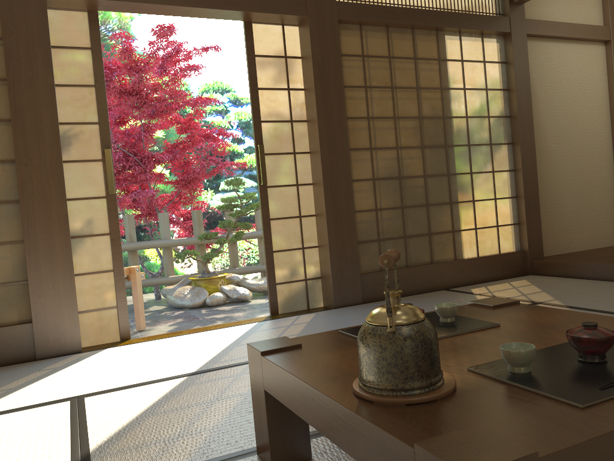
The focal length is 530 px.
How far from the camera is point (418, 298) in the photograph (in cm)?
419

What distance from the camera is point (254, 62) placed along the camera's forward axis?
13.2ft

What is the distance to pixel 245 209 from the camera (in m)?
5.84

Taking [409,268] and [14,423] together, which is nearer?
[14,423]

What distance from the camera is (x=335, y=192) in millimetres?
4089

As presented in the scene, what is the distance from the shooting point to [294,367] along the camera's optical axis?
4.50 ft

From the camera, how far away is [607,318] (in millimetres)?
1589

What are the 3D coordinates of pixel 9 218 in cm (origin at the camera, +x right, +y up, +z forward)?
(-183, 8, 327)

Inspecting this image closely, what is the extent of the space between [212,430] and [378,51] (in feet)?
11.3

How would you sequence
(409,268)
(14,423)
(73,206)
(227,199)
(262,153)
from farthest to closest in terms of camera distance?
1. (227,199)
2. (409,268)
3. (262,153)
4. (73,206)
5. (14,423)

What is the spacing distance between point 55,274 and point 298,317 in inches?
64.2

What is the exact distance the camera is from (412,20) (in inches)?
174

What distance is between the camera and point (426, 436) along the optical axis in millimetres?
893

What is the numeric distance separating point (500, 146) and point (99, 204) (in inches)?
138

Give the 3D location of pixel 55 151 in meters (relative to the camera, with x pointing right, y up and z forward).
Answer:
(-1.56, 0.49, 3.30)

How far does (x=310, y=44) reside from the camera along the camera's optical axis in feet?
13.2

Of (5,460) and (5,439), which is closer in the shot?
(5,460)

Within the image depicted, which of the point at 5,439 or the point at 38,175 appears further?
the point at 38,175

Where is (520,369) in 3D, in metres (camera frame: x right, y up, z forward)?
(0.46, -0.30, 1.15)

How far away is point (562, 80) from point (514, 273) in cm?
199

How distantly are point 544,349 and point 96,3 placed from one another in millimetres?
3405

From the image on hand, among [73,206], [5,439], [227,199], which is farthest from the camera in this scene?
[227,199]

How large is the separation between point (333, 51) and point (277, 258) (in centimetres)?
165
